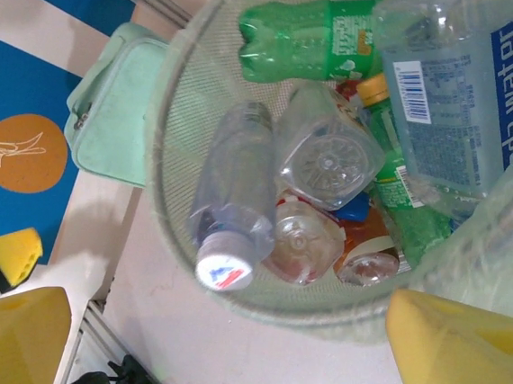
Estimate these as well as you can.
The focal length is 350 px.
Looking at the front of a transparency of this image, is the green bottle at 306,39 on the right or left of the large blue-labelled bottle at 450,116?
left
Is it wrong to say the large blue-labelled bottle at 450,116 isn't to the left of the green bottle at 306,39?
no
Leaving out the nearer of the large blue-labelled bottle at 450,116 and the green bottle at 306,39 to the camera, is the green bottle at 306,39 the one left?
yes
